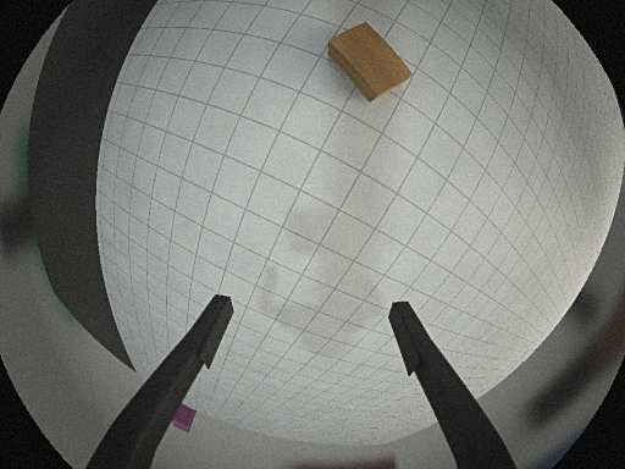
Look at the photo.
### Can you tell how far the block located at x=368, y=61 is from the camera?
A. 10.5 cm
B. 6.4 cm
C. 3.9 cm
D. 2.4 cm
A

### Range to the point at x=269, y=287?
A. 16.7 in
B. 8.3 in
B

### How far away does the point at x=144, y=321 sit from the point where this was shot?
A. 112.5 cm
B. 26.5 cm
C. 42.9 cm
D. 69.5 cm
B

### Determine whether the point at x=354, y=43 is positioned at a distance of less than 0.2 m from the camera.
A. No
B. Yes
B

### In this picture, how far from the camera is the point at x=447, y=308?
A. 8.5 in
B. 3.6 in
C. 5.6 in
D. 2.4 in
A

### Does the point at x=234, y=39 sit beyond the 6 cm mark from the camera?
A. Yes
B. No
A

